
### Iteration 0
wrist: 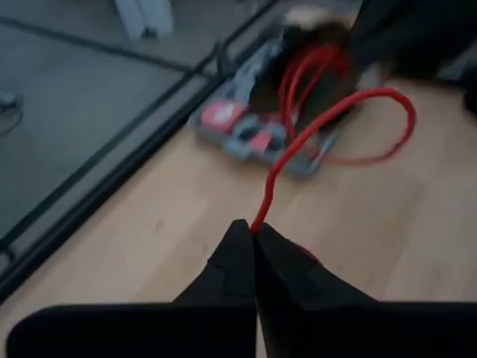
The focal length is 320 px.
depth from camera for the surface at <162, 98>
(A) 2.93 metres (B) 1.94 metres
B

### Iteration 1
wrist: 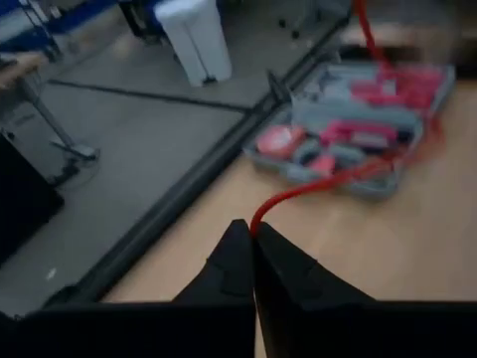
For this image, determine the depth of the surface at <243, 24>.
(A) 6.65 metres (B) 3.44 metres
B
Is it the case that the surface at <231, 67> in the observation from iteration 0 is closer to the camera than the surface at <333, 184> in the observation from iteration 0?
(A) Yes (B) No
B
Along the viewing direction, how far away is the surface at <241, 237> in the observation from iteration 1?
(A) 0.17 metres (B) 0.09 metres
B
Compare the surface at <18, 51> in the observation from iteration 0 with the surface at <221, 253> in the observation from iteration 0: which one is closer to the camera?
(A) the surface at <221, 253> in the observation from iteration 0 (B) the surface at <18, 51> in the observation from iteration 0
A
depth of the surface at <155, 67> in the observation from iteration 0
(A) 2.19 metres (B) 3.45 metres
A
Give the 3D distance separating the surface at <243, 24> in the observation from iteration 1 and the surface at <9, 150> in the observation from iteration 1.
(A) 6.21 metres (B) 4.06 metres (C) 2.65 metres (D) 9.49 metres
C
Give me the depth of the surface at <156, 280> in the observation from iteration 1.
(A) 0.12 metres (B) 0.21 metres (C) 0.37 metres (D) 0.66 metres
C
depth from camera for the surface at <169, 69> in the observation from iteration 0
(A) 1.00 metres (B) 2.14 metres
B
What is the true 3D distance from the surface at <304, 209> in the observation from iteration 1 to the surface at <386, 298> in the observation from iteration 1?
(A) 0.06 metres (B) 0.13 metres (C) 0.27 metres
B
